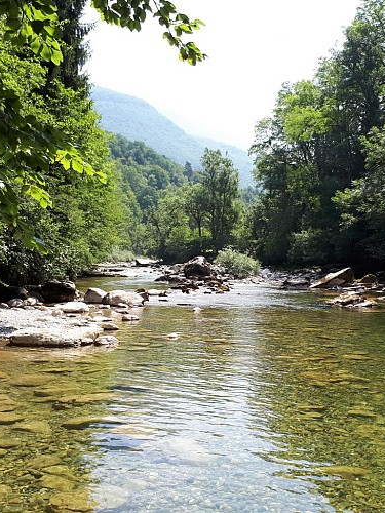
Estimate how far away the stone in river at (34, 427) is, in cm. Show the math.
Edges: (12, 425), (51, 428)
Real span ~ 39.7 cm
Span in pixels = sqrt((51 - 12)**2 + (428 - 425)**2) = 39 px
Focal length ~ 470 px
Depth = focal length * real span / span in pixels = 470 * 39.7 / 39 = 478.4 cm
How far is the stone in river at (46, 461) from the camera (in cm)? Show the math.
Edges: (28, 466), (59, 457)
Real span ~ 27.7 cm
Span in pixels = sqrt((59 - 28)**2 + (466 - 457)**2) = 32 px
Depth = focal length * real span / span in pixels = 470 * 27.7 / 32 = 406.8 cm
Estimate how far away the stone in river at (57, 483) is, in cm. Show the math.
Edges: (39, 479), (74, 487)
Real span ~ 28.3 cm
Span in pixels = sqrt((74 - 39)**2 + (487 - 479)**2) = 36 px
Depth = focal length * real span / span in pixels = 470 * 28.3 / 36 = 369.5 cm
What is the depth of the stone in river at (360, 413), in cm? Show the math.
Edges: (347, 412), (376, 415)
Real span ~ 34.7 cm
Span in pixels = sqrt((376 - 347)**2 + (415 - 412)**2) = 29 px
Depth = focal length * real span / span in pixels = 470 * 34.7 / 29 = 562.4 cm
